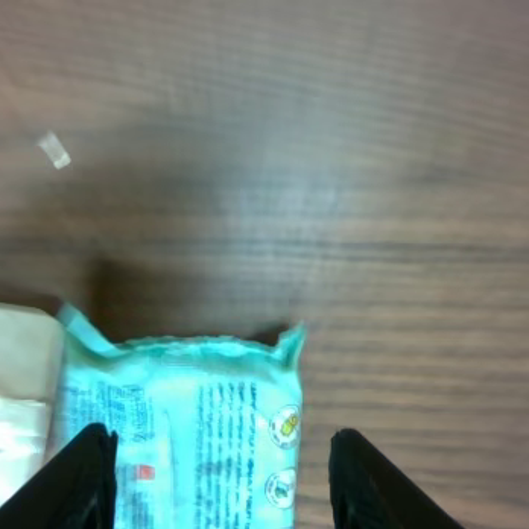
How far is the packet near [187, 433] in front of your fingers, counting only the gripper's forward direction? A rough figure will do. 4 centimetres along the approach axis.
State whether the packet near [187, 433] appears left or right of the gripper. Left, judging by the image.
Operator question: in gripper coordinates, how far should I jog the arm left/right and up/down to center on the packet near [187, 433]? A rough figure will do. The gripper should go 1 centimetre to the left and 4 centimetres down.
